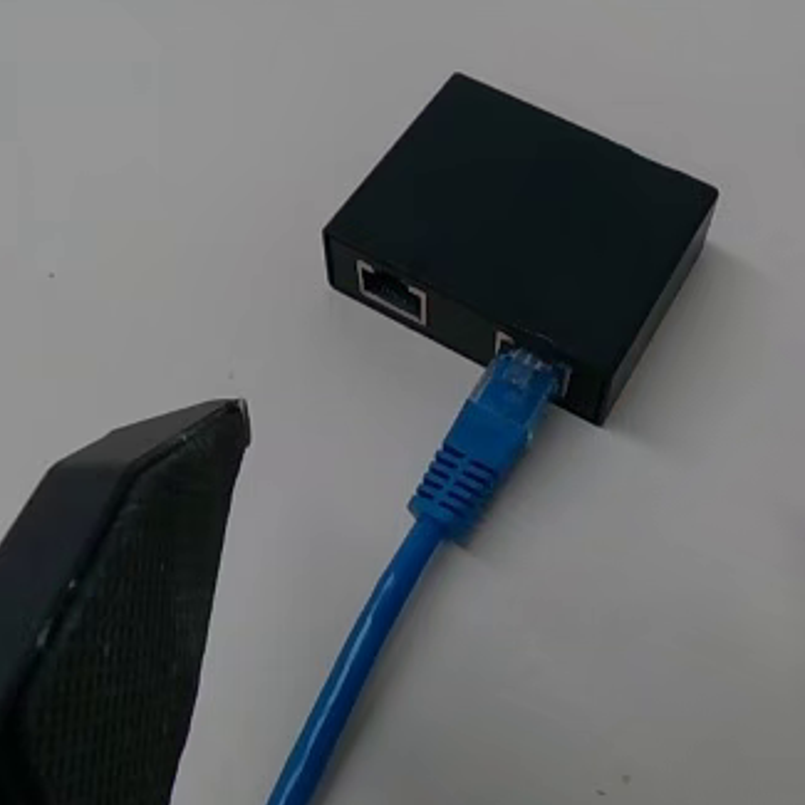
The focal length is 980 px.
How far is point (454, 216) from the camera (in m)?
0.163
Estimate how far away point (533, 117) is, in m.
0.175
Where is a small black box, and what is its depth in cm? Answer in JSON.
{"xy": [506, 226], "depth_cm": 16.3}
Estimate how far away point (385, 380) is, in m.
0.166
